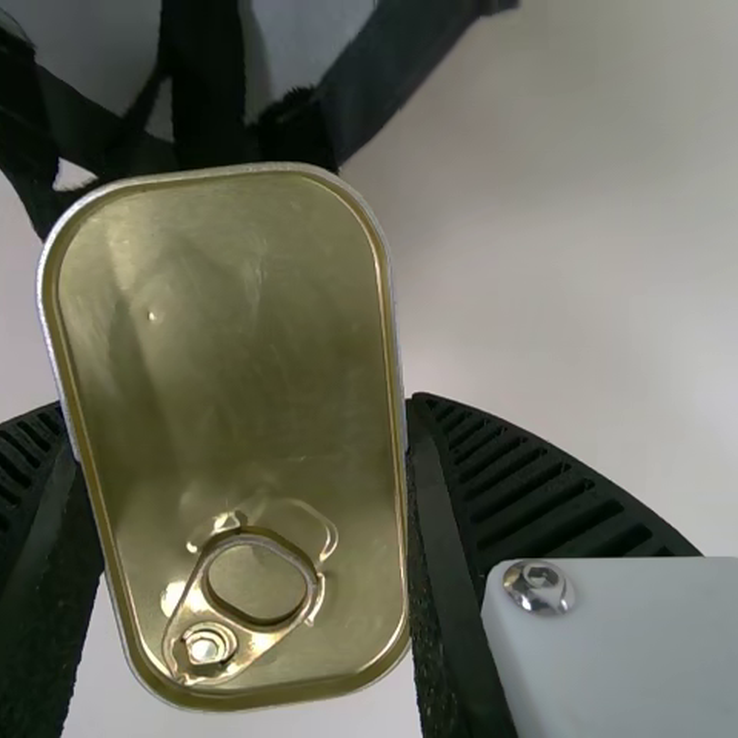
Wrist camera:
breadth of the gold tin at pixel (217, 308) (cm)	5
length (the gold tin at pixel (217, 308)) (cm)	9
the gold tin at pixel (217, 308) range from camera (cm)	10
